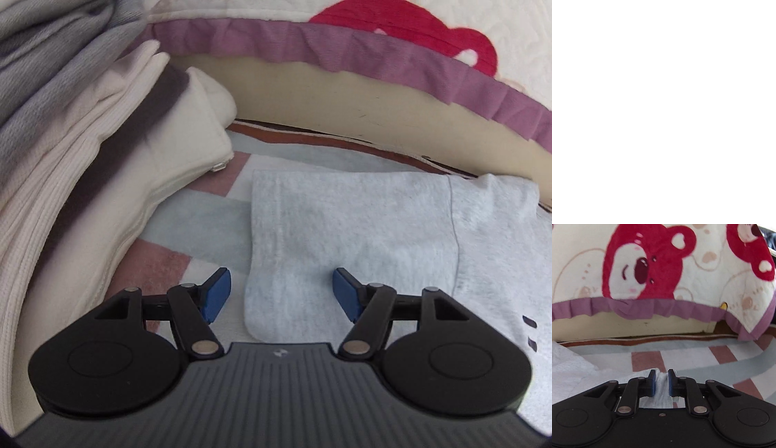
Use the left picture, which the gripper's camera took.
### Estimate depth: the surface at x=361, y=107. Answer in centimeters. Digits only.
25

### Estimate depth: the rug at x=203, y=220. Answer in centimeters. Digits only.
21

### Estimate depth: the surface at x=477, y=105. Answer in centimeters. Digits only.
19

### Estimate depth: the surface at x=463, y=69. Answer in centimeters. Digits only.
17

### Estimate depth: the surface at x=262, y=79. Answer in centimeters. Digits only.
25

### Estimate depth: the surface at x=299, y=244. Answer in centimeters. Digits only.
18

